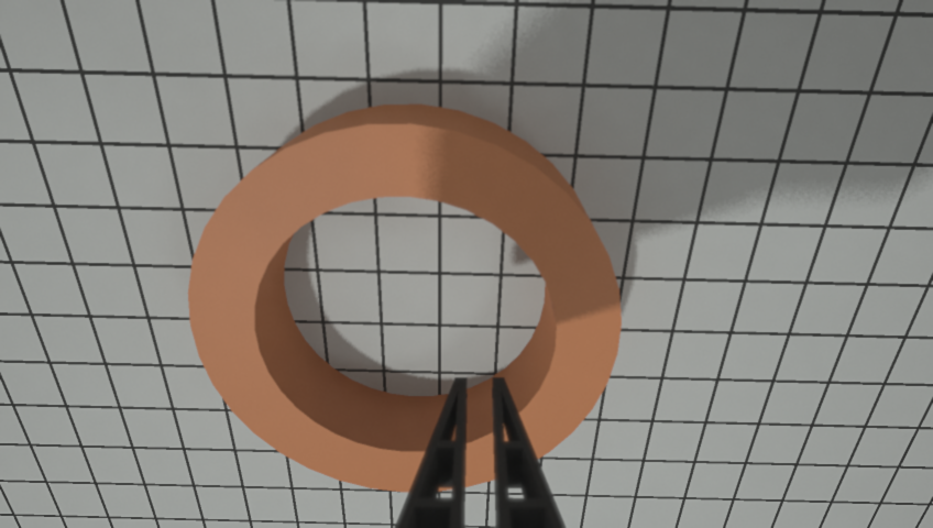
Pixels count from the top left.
the roll of tape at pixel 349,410 forward separation from the gripper tips along the tool axis: 3 centimetres.
tool tip to point 54,239: 13 centimetres.
point 586,480 fingertip range: 9 centimetres.
horizontal and vertical end effector correction for the roll of tape: 4 centimetres to the left and 3 centimetres down.
fingertips → point 229,397: 7 centimetres.
